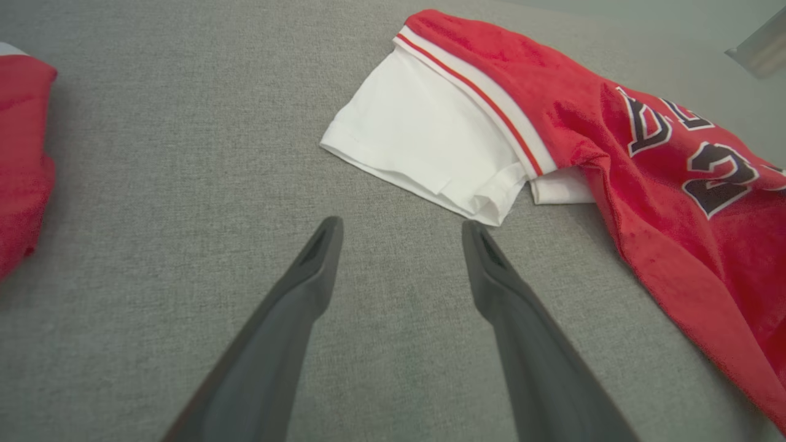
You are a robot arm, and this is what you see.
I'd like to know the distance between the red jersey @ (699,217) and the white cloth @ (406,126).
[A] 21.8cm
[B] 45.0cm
A
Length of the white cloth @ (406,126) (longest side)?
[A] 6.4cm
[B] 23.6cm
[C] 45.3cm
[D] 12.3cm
D
